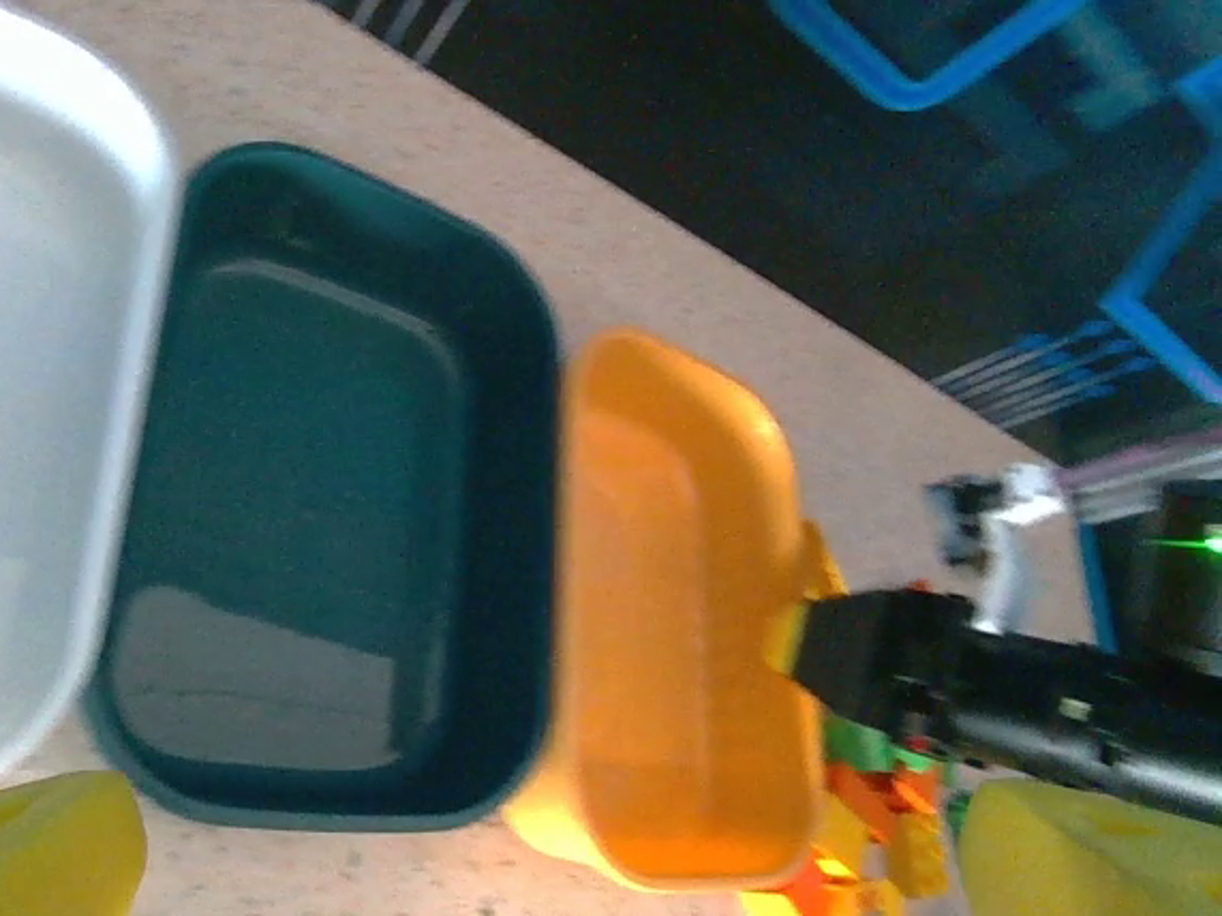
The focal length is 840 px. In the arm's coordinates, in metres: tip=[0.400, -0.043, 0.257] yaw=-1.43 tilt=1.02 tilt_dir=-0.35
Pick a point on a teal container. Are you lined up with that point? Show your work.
Teal container: at (326, 662)
Spot straight below the gripper: (109, 832)
Offset right in the image ~ 0.068 m
Offset up in the image ~ 0.065 m
Image right, in the arm's axes = (cos(yaw), sin(yaw)) = (cos(-1.43), sin(-1.43)) = (0.140, -0.990)
Image up, in the arm's axes = (-sin(yaw), cos(yaw)) = (0.990, 0.140)
Move = offset right * image right + offset up * image up = 0.068 * (0.140, -0.990) + 0.065 * (0.990, 0.140) = (0.074, -0.058) m
Goal = tip + move = (0.400, -0.043) + (0.074, -0.058) = (0.474, -0.101) m
Length of the move = sqrt(0.074**2 + (-0.058)**2) = 0.094 m
Lined up (within 0.02 m)? 0.094 >= 0.02, so no
